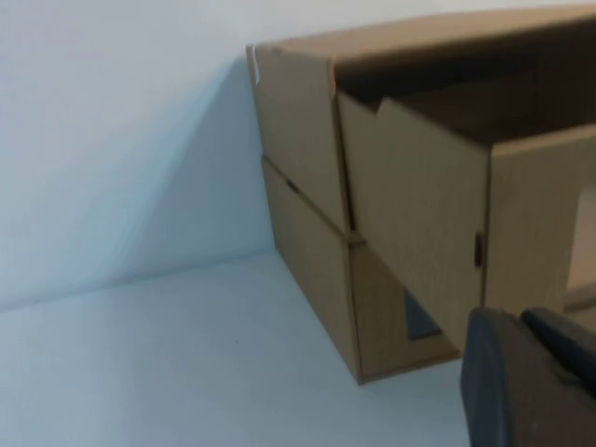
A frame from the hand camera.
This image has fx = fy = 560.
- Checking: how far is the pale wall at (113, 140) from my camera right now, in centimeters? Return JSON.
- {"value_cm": 67.0}
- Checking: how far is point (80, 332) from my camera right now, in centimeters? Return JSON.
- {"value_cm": 63.8}
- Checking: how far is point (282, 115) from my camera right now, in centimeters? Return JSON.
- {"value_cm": 56.3}
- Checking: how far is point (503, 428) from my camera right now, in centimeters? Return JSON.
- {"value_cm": 7.3}
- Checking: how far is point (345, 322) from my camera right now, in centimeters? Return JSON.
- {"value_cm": 48.7}
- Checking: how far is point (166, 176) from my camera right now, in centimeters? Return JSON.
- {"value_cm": 70.1}
